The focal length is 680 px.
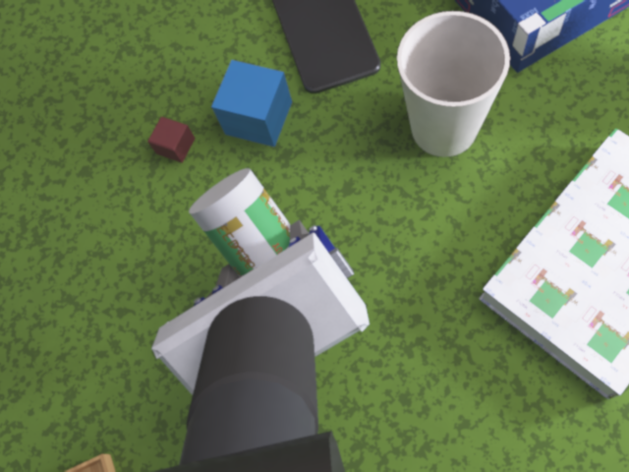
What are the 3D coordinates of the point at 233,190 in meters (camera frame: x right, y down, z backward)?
(-0.052, -0.029, -0.438)

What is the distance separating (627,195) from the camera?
53.1 centimetres

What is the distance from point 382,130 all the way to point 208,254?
191 millimetres

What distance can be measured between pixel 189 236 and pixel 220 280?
5.82 inches

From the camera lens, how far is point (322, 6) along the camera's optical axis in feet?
2.148

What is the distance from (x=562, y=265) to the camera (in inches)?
20.39

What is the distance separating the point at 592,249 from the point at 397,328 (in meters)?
0.166

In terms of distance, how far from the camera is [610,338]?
1.623 feet

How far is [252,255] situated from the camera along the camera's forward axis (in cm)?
45.1

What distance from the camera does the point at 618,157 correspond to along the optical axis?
543 millimetres

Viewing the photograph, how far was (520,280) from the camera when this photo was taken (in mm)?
518

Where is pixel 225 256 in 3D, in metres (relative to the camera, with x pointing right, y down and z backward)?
(-0.060, 0.014, -0.462)

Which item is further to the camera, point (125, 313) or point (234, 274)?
point (125, 313)

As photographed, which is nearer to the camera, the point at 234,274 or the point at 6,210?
the point at 234,274

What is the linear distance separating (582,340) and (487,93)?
0.197 meters

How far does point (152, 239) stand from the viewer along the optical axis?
1.969 ft
